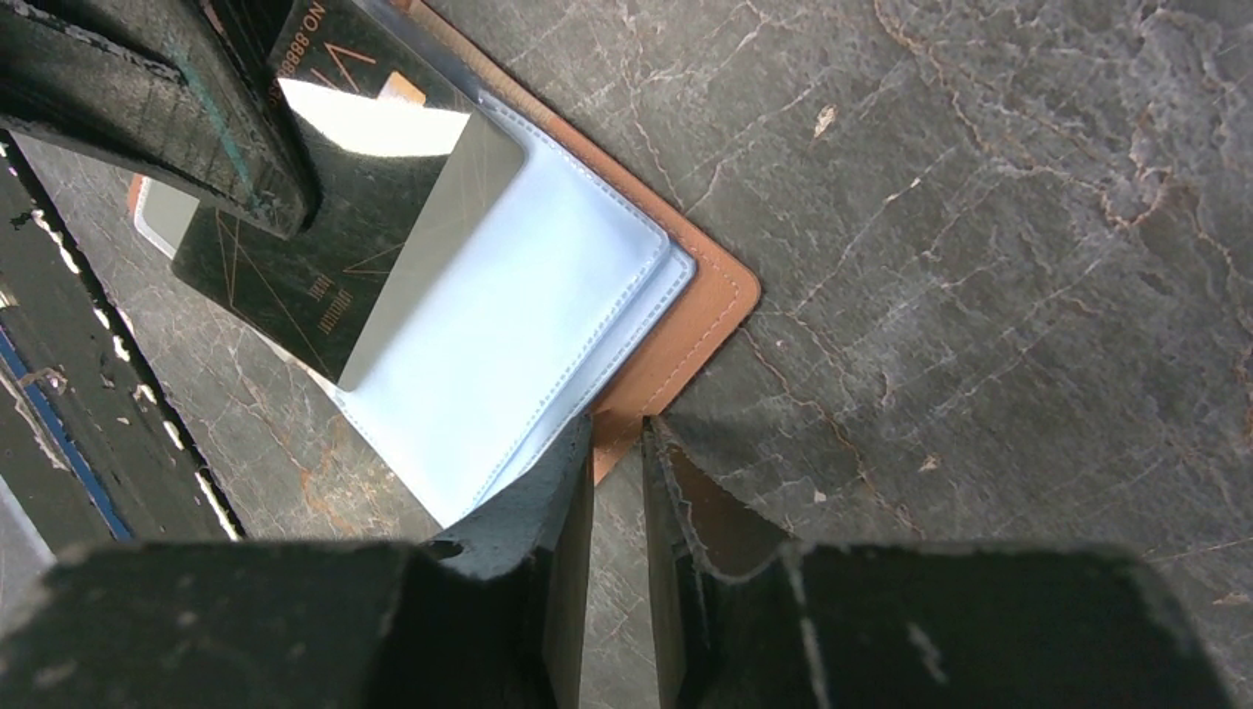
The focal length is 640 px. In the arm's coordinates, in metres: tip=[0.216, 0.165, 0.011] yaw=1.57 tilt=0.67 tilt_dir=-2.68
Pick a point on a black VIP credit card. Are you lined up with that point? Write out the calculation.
Black VIP credit card: at (380, 114)
Spot straight below the gripper: (621, 423)
Error right in the image: about -0.053 m
Error up in the image: about 0.070 m
Image right, in the arm's axes = (cos(yaw), sin(yaw)) = (cos(1.57), sin(1.57)) = (0.001, 1.000)
Image up, in the arm's axes = (-sin(yaw), cos(yaw)) = (-1.000, 0.001)
Move = error right * image right + error up * image up = -0.053 * (0.001, 1.000) + 0.070 * (-1.000, 0.001) = (-0.070, -0.053) m
Target = tip + move = (0.216, 0.165) + (-0.070, -0.053) = (0.146, 0.112) m
Distance to move = sqrt((-0.070)^2 + (-0.053)^2) = 0.088 m
Lined up (within 0.02 m)? 0.088 >= 0.02, so no
